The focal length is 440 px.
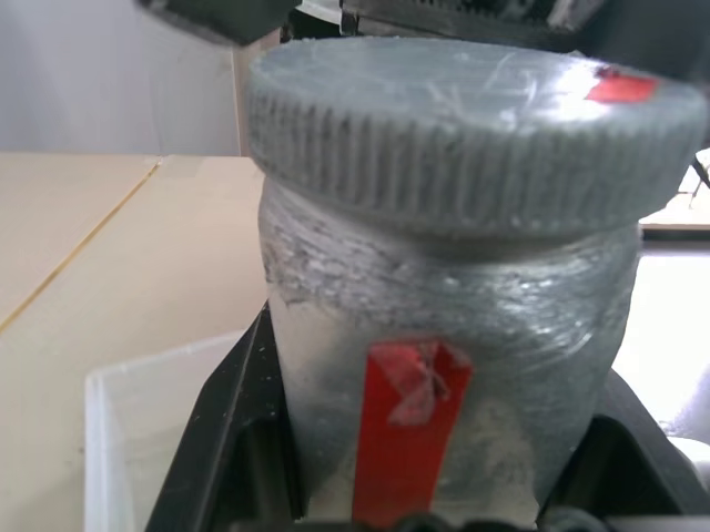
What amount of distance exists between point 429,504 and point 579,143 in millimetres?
50

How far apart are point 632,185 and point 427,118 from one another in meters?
0.025

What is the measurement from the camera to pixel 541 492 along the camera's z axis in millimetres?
63

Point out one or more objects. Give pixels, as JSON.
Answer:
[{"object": "jar", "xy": [445, 367]}]

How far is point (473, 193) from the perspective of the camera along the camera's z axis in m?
0.049

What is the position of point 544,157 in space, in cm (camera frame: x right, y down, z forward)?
(2.0, -1.2, 4.7)

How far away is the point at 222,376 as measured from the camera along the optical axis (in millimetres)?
66

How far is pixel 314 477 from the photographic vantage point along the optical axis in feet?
0.209

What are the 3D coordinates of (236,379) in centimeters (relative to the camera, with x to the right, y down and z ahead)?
(-1.8, 1.7, 6.5)

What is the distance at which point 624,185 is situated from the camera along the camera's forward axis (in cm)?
4.9

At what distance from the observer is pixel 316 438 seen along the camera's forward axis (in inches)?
2.35

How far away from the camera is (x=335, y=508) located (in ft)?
0.210

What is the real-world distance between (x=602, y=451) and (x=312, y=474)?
0.041m

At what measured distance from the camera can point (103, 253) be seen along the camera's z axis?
0.384 m
